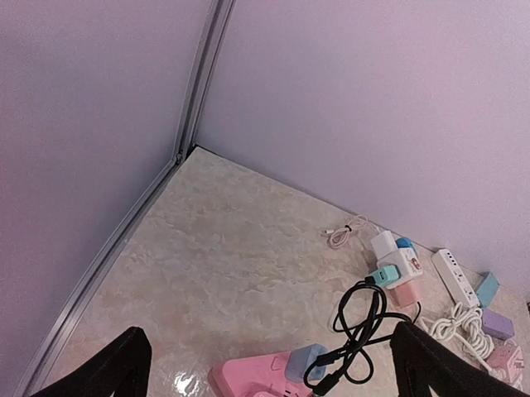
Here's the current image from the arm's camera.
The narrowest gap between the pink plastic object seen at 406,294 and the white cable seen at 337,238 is 12 centimeters.
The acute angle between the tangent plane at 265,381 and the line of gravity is 79 degrees.
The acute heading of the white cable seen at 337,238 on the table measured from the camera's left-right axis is 30 degrees.
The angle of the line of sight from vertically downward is 48 degrees.
